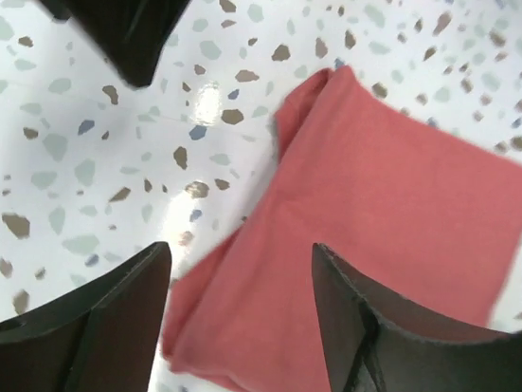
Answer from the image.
Q: What direction, left or right, puts the gripper in line with the pink cloth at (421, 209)? Format: JSON
A: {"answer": "right"}
Q: How far does the TCP still need to travel forward to reach the level of the pink cloth? I need it in millimeters. Format: JSON
A: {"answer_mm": 103}
